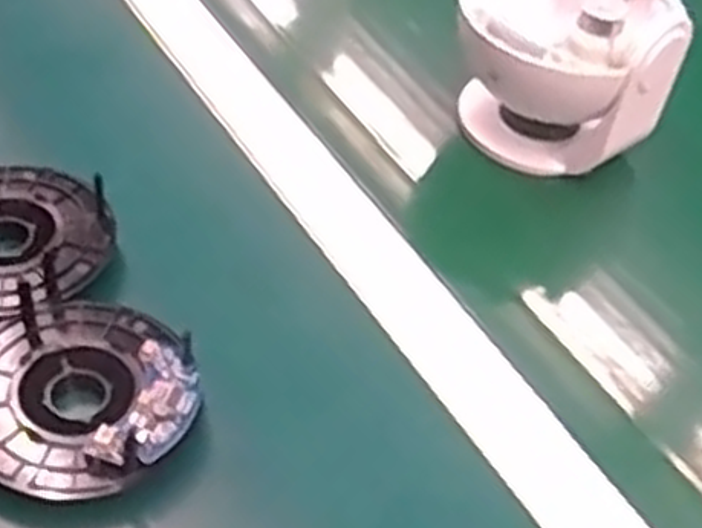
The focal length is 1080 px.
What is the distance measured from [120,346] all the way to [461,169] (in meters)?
0.282

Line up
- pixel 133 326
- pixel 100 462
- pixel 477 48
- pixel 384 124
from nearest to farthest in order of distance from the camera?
1. pixel 100 462
2. pixel 133 326
3. pixel 477 48
4. pixel 384 124

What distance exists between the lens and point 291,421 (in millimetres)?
475

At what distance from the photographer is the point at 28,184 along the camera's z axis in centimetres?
53.0

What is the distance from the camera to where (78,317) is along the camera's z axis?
1.563 feet

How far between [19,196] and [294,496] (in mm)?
207

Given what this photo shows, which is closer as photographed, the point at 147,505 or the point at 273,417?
the point at 147,505

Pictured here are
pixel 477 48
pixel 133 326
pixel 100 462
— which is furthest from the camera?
pixel 477 48

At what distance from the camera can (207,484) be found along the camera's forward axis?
1.464 ft

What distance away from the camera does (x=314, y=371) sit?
1.621 ft

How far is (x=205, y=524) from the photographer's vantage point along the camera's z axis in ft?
1.412

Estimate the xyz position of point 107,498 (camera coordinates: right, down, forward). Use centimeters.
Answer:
(-9.9, 9.6, 42.7)

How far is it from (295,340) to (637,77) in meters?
0.223

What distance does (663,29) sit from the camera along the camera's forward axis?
0.563 metres

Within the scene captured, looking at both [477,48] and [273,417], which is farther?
[477,48]

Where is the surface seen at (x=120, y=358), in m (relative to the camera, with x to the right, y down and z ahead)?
(-0.101, 0.041, 0.461)

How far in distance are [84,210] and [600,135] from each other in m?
0.271

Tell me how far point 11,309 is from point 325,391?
146mm

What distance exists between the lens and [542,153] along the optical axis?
629 millimetres

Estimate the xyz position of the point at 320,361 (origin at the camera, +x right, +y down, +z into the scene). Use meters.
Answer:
(-0.014, 0.046, 0.498)

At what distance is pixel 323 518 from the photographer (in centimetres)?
43.9

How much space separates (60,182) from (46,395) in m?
0.132
